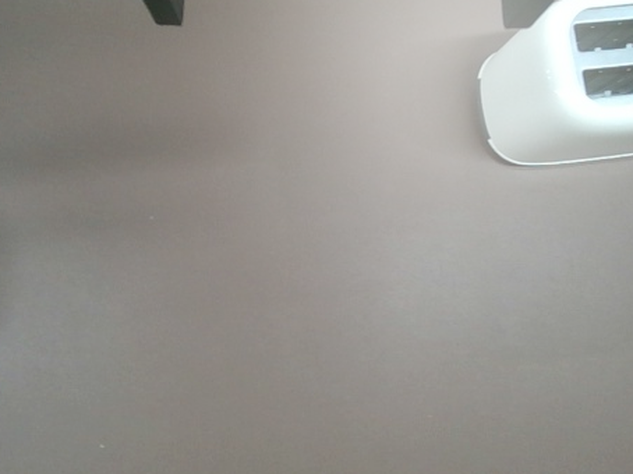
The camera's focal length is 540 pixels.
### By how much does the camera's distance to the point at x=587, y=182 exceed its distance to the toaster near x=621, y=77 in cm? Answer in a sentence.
It's 9.7 centimeters farther away.

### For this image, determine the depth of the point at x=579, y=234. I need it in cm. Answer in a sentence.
It's roughly 60.3 centimeters from the lens.

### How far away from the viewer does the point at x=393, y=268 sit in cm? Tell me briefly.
Close to 59.1 centimeters.

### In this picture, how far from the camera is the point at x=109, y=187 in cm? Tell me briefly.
Around 57.5 centimeters.

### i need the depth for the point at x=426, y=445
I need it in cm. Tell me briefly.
Roughly 58.8 centimeters.

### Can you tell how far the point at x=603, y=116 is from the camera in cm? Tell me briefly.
Looks like 45.5 centimeters.

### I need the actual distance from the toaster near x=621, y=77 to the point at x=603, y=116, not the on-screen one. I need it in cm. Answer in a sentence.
I get 8.7 centimeters.

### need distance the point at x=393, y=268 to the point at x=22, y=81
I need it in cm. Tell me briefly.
Close to 45.3 centimeters.

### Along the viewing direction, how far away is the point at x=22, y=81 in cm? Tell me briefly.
57.3 centimeters.

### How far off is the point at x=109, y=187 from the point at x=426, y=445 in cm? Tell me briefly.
Roughly 43.5 centimeters.

